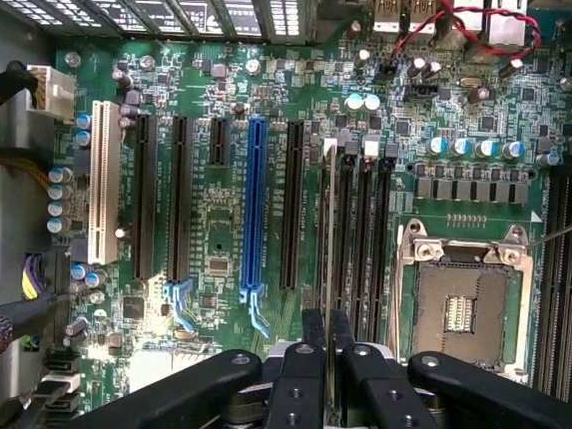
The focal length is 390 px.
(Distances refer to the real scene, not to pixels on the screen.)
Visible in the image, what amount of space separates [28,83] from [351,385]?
175 mm

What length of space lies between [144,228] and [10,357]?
10.0cm

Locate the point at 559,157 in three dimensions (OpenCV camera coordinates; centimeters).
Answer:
(14.8, -3.1, 20.8)

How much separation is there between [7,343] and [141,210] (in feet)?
0.274

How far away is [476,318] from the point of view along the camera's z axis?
0.699ft

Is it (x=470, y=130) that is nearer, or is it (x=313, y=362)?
(x=313, y=362)

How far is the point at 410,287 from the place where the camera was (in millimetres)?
214

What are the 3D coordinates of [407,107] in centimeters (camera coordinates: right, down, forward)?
(6.6, -5.8, 20.9)

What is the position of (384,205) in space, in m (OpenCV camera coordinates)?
(0.053, -0.005, 0.209)

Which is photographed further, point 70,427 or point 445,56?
point 445,56

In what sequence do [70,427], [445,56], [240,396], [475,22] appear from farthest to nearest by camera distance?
[445,56]
[475,22]
[240,396]
[70,427]

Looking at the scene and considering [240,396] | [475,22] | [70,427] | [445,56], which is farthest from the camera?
[445,56]

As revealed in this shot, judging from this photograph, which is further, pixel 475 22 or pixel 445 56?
pixel 445 56

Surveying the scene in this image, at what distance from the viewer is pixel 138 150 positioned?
206mm

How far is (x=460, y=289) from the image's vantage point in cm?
21.2

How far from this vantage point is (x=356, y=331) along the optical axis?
0.214 metres

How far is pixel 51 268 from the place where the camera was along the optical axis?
20.4 centimetres

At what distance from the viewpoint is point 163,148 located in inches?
8.47

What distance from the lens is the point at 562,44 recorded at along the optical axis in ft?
0.671

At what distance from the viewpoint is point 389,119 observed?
0.210 meters

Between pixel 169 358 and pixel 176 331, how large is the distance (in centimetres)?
1.5

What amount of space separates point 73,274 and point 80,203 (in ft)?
0.129

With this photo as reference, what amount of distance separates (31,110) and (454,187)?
219mm
